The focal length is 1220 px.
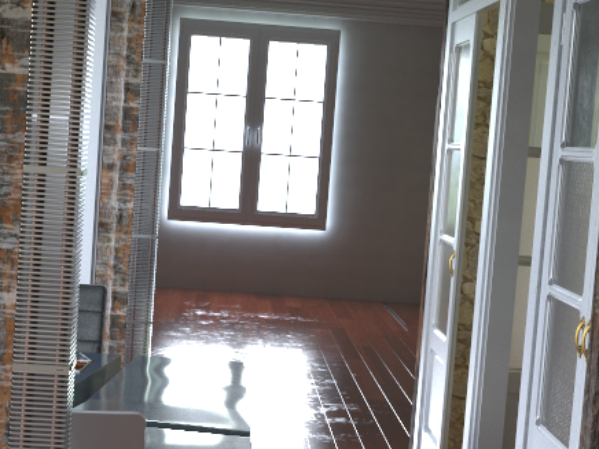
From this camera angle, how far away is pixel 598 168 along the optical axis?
341cm

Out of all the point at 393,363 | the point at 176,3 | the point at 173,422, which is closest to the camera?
the point at 173,422

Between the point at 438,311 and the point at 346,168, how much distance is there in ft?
21.4

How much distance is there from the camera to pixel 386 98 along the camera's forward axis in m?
12.2

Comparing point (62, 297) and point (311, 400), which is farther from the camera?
point (311, 400)

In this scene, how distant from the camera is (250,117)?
12.0m

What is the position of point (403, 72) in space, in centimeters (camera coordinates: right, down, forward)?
(103, -152, 1216)

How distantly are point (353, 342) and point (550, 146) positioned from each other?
588cm

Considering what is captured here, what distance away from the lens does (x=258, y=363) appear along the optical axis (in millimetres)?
8487

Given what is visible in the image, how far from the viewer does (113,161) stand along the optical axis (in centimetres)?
554

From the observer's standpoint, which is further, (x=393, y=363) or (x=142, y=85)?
(x=393, y=363)

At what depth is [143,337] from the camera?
5572 millimetres

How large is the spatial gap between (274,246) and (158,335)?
3.09 m

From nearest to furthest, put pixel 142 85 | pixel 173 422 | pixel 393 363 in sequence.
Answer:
pixel 173 422, pixel 142 85, pixel 393 363

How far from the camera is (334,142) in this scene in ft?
39.9

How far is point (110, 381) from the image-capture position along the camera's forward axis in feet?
14.4

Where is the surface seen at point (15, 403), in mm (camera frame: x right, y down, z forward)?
(-570, 359, 2438)

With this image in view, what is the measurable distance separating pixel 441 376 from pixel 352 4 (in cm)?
703

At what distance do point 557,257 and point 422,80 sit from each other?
8507mm

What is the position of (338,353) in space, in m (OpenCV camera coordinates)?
(0.29, 0.97, 9.10)

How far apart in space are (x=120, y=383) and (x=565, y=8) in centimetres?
201

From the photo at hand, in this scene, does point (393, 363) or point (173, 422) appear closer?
point (173, 422)

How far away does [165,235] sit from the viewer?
12137 mm
